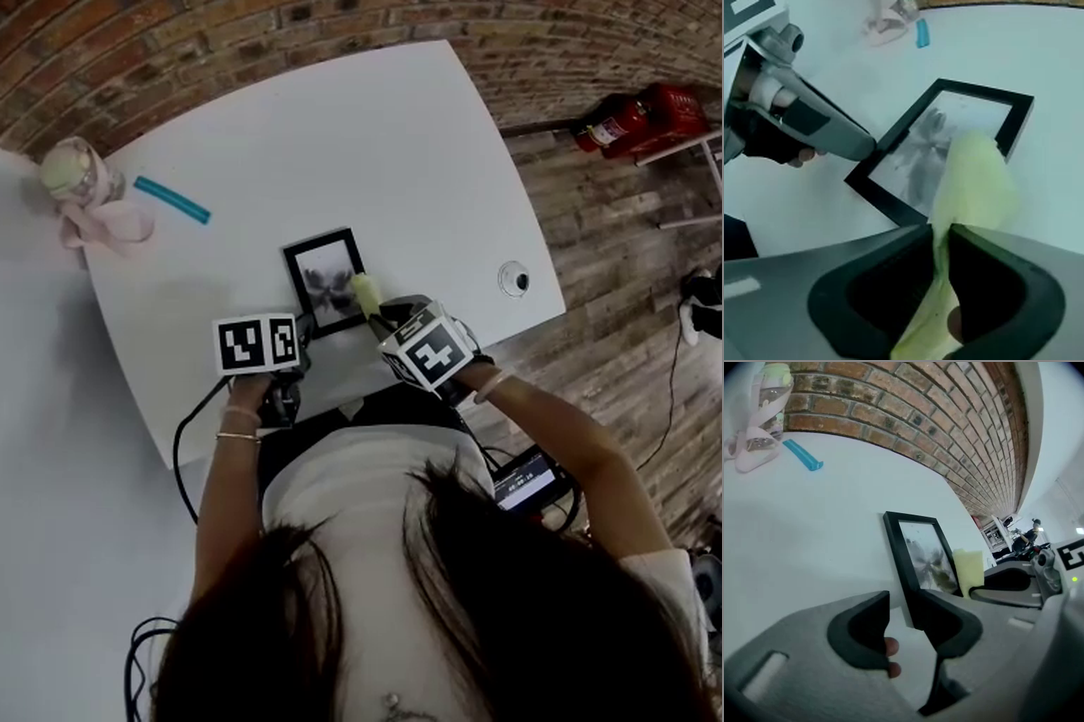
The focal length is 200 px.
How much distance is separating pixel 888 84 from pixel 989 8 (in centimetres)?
31.7

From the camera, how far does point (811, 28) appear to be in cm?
38.0

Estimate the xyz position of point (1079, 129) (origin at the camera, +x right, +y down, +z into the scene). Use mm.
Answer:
(145, -35, 121)

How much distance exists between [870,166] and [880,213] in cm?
4.3

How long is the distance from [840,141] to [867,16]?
1.663ft

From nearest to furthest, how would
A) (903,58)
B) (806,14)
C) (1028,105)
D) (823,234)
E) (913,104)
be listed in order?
(1028,105), (823,234), (913,104), (903,58), (806,14)

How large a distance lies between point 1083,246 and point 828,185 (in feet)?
0.712

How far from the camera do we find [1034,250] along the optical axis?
0.239 feet

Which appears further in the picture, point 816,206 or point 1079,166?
point 816,206

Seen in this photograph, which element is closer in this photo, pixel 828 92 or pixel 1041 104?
pixel 1041 104

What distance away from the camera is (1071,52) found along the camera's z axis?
158 millimetres

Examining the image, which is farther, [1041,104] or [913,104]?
[913,104]

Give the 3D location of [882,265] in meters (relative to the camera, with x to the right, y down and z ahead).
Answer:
(-0.009, 0.033, 0.077)

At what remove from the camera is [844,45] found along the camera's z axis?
17.74 inches

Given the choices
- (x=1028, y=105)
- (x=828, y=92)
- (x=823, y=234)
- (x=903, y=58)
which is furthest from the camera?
(x=828, y=92)

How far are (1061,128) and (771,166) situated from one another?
13.76 inches

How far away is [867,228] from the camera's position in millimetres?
163

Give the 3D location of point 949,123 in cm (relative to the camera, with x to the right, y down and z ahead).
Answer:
(4.1, -5.0, 17.1)

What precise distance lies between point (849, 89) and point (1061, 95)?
295mm

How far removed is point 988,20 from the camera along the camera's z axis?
0.269 meters

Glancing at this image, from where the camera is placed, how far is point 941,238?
110mm

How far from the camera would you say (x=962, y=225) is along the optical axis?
10.6cm

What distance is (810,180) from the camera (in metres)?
0.219
